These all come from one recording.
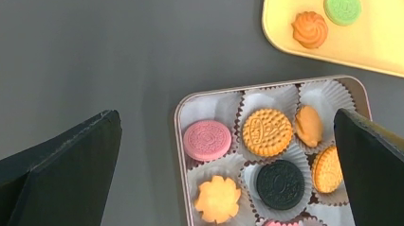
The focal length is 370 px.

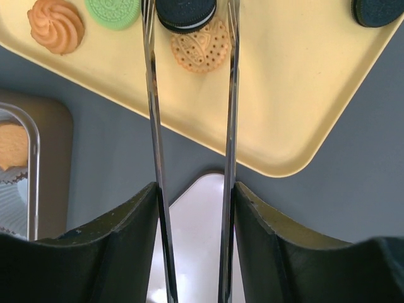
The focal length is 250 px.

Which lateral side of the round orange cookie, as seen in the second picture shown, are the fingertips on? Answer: right
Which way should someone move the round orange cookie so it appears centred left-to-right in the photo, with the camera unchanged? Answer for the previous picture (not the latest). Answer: left
